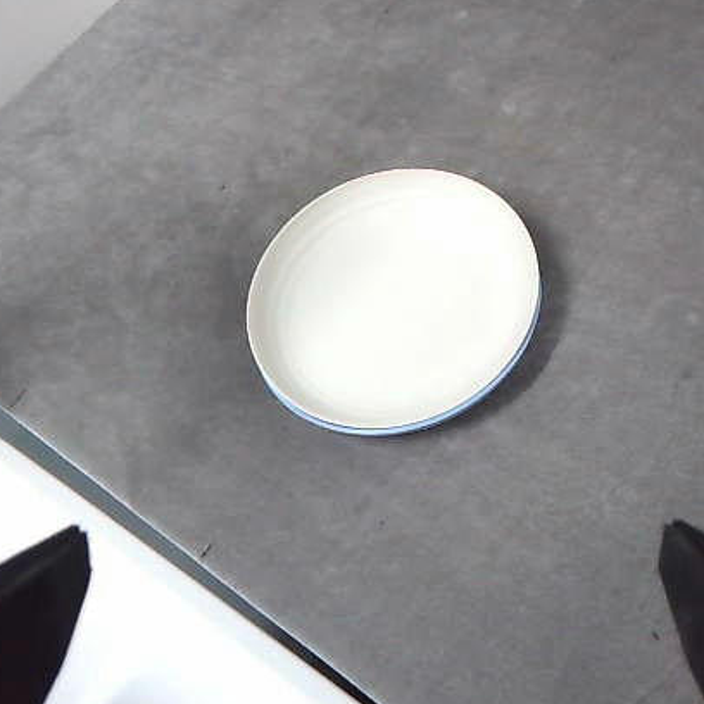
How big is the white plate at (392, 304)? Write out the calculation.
Actual span ≈ 19.9 cm
Edge pixels: (259, 368), (526, 235)
Apparent span = √((526 − 259)² + (368 − 235)²) = 298 px
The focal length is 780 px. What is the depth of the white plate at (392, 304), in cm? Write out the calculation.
Distance = focal length × actual span ÷ apparent span = 780 × 19.9 ÷ 298 = 52.1 cm
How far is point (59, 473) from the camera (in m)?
0.560
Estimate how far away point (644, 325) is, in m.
0.495
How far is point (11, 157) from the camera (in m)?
0.765
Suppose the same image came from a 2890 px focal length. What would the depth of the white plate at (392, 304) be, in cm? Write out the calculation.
Distance = focal length × actual span ÷ apparent span = 2890 × 19.9 ÷ 298 = 193.0 cm
